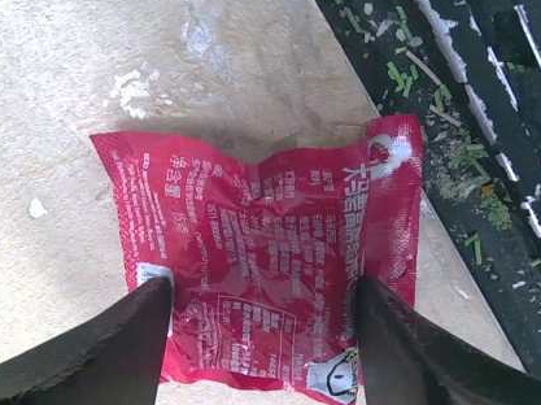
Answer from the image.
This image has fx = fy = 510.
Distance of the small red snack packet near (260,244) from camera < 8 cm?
no
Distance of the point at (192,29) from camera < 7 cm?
no
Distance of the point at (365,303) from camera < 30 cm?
yes
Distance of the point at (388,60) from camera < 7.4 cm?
no
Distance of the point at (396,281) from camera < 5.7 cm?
no
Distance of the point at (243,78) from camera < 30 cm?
yes
